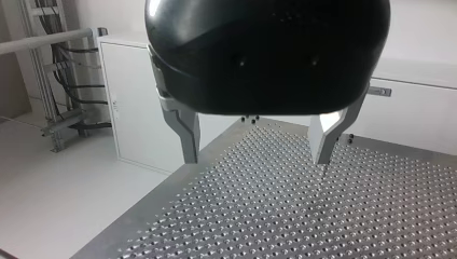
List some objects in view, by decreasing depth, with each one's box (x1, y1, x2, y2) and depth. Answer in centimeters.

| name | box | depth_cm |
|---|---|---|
| metal frame | [0, 0, 102, 152] | 213.1 |
| white metal cabinet | [99, 33, 238, 174] | 179.7 |
| metal pipe | [0, 28, 93, 55] | 169.7 |
| white metal cabinet | [347, 80, 457, 155] | 111.9 |

